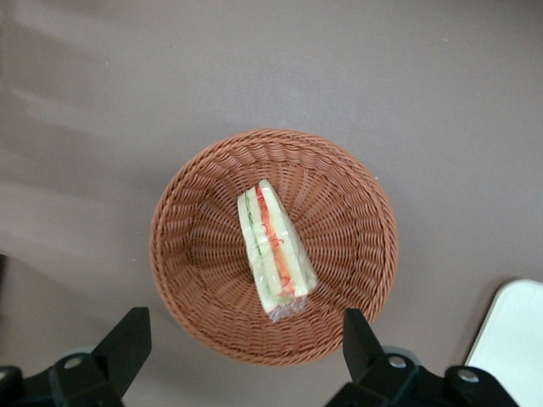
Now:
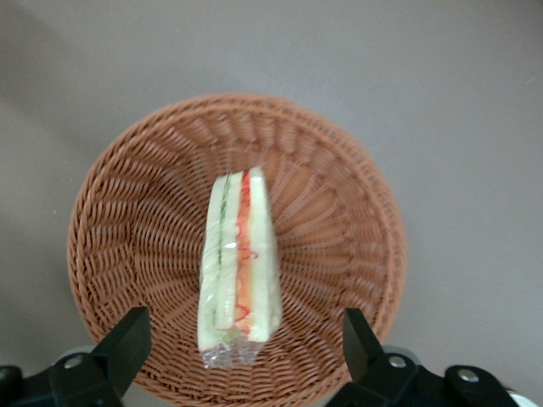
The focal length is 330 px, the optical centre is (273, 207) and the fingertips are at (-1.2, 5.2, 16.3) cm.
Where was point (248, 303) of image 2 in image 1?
[287, 274]
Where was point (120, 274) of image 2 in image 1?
[194, 287]
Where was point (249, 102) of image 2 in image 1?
[241, 139]
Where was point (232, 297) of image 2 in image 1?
[275, 272]
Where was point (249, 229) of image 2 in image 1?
[272, 225]
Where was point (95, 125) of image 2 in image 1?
[140, 189]
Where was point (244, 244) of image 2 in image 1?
[272, 236]
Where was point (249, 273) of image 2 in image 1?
[281, 254]
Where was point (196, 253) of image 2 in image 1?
[242, 255]
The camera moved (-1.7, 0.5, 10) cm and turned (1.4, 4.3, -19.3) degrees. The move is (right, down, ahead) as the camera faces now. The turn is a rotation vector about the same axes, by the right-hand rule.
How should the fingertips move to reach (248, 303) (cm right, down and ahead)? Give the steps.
Same point in image 1: (287, 274)
Lens distortion: small
With the camera's turn undone = (287, 274) rotated by (-1.4, -4.3, 19.3) degrees = (238, 279)
Disparity in y = 279 - 303 = -24 px
Pixels from centre = 279 - 207 = 72 px
Depth = (focal length * move down - pixels from centre * move ahead) / disparity = (330 * 0.5 - 72 * 10) / (-24) = (165 - 720) / (-24) = -555 / (-24) = 23.1 cm
Right of the camera = (x - centre x) * depth / focal length = (248 - 273) * 23.1 / 330 = -1.8 cm
Down from the camera = (y - centre y) * depth / focal length = (303 - 207) * 23.1 / 330 = 6.7 cm
Offset = (right, down, depth) - fingertips = (-1.8, 6.7, 23.1) - (-1.2, 5.2, 16.3) = (-0.6, 1.5, 6.8) cm
Between the fingers? no
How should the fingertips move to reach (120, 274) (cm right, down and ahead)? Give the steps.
Same point in image 1: (194, 287)
Lens distortion: small
With the camera's turn undone = (194, 287) rotated by (-1.4, -4.3, 19.3) degrees = (143, 262)
Disparity in x = 143 - 120 = 23 px
Pixels from centre = 143 - 273 = -130 px
Depth = (focal length * move right - pixels from centre * move ahead) / disparity = (330 * (-1.7) - (-130) * 10) / 23 = (-561 - (-1300)) / 23 = 739 / 23 = 32.1 cm
Right of the camera = (x - centre x) * depth / focal length = (120 - 273) * 32.1 / 330 = -14.9 cm
Down from the camera = (y - centre y) * depth / focal length = (274 - 207) * 32.1 / 330 = 6.5 cm
Offset = (right, down, depth) - fingertips = (-14.9, 6.5, 32.1) - (-1.2, 5.2, 16.3) = (-13.7, 1.3, 15.8) cm
Between the fingers? no
